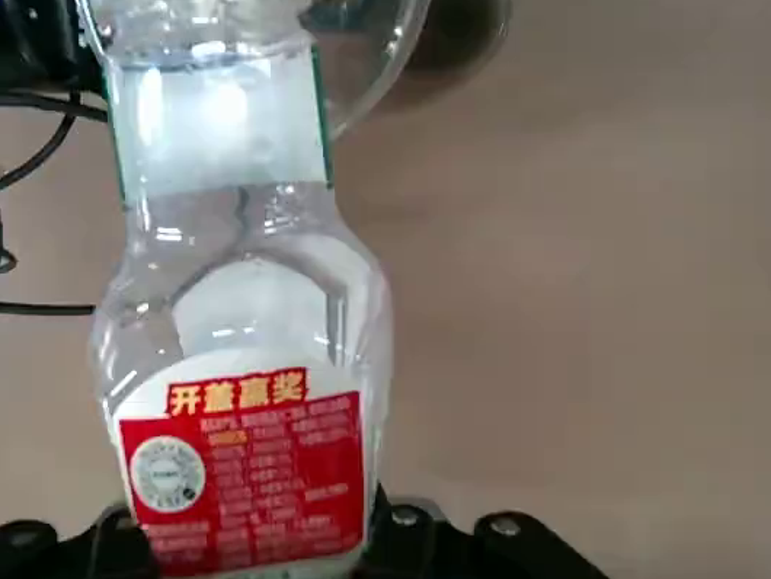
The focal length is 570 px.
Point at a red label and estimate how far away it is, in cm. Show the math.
Position in the image: (248, 480)
Opposite edges: (131, 488), (361, 454)
Span in pixels = √((361 − 131)² + (488 − 454)²) = 232 px
Real span ≈ 3.8 cm
Distance from the camera = focal length × real span / span in pixels = 570 × 3.8 / 232 = 9.3 cm
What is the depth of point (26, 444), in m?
0.880
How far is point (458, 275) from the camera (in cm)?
53.8
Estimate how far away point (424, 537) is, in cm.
10.2
